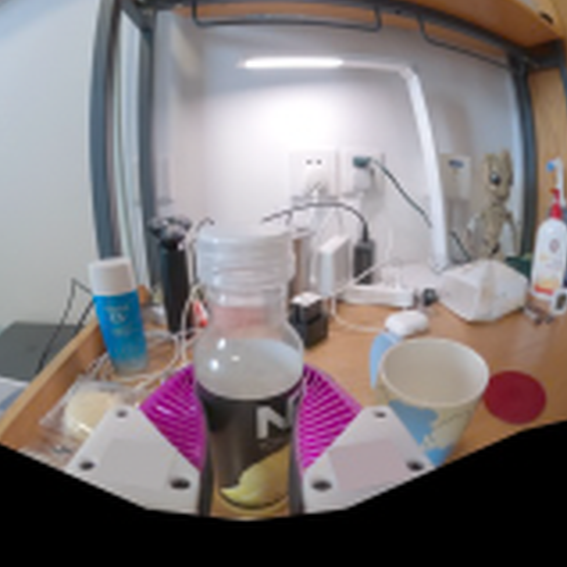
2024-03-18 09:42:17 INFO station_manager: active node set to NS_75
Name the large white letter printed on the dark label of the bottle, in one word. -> N
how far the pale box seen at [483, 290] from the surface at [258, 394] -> approximately 46.9 cm
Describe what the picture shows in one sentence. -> A gripper with purple ribbed fingers is around a clear bottle on a cluttered wooden desk with a paper cup, cables, a lamp and other small items.
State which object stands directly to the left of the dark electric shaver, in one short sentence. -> A blue bottle with a white cap stands to the left of the shaver.
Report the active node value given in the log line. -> The active node is NS_75.
